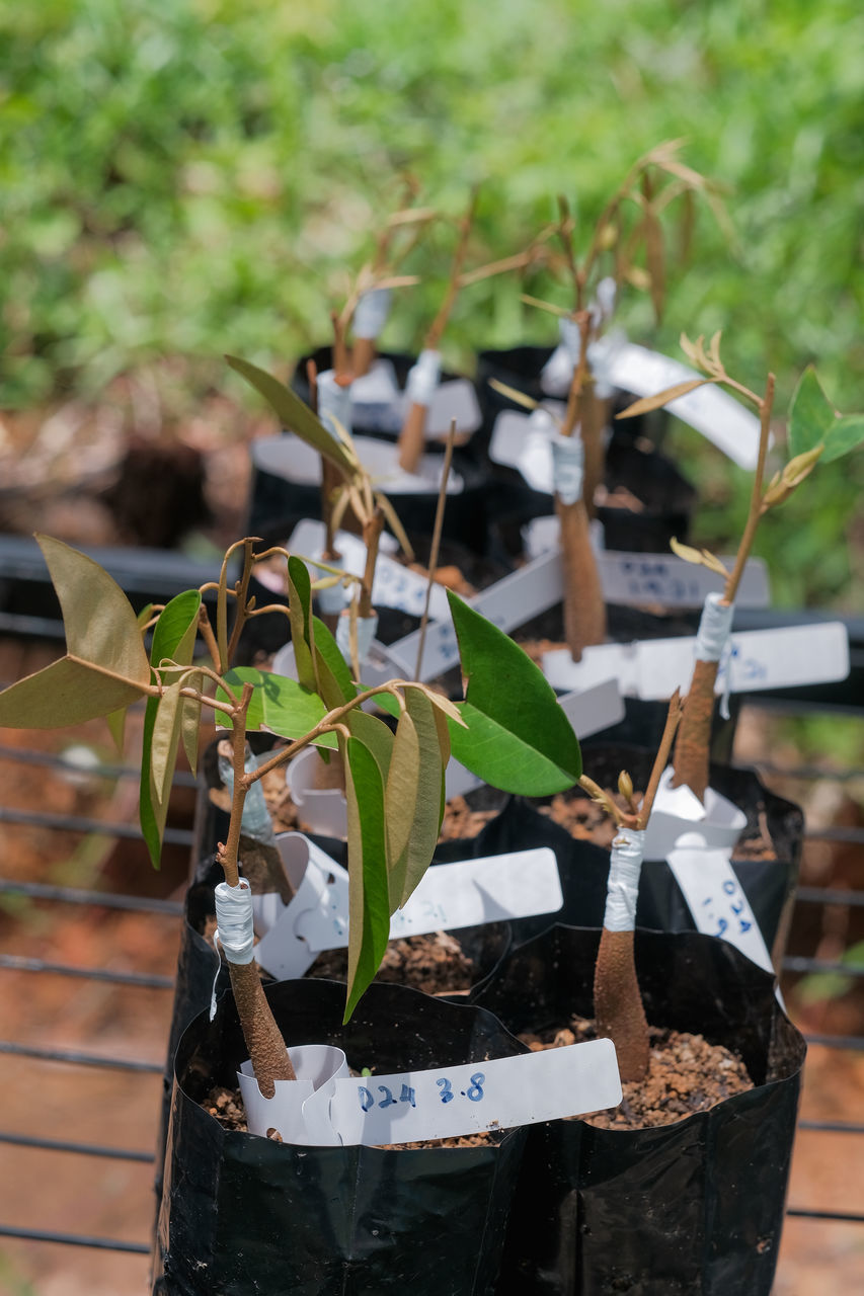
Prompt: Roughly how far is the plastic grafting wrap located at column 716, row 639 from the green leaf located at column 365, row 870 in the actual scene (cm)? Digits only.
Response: 23.6

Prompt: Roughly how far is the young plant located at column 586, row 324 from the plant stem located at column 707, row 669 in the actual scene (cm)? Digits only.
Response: 15.6

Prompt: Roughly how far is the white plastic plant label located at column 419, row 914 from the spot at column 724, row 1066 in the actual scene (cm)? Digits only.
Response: 12.5

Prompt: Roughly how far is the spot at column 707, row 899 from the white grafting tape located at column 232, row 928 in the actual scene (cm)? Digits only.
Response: 20.0

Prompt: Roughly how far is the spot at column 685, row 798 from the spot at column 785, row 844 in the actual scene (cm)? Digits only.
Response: 5.4

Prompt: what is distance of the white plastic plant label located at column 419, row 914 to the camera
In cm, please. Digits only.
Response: 66.4

